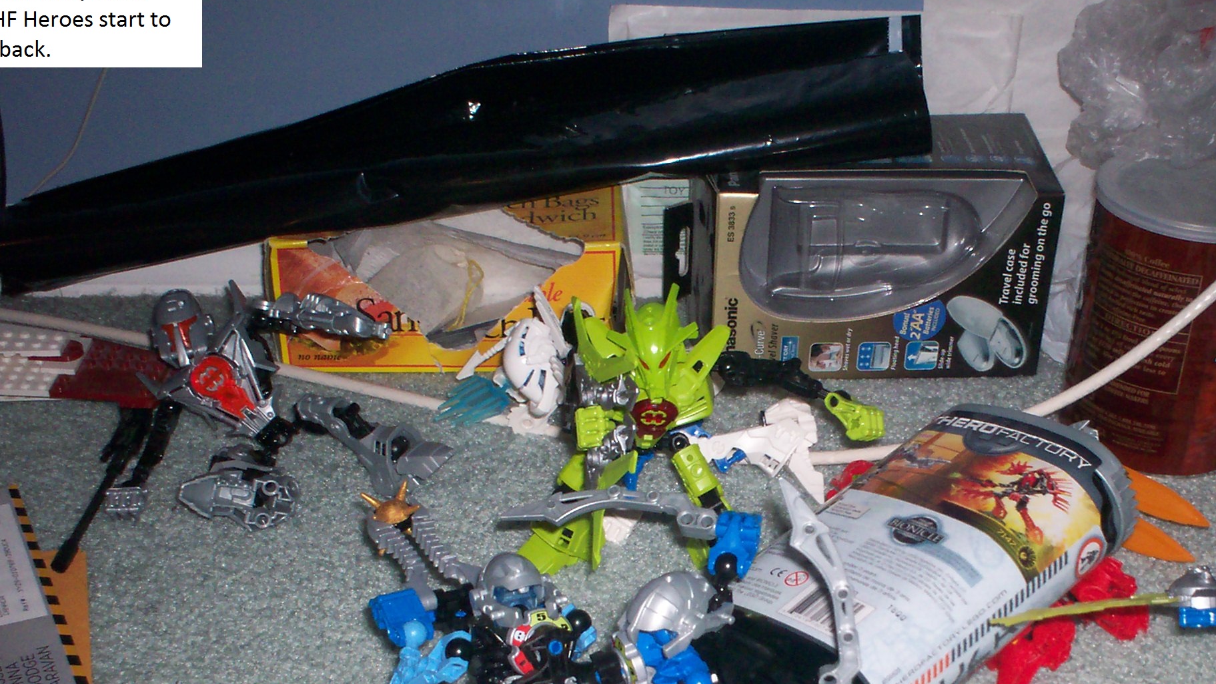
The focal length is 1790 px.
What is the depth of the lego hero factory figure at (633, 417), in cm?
83.6
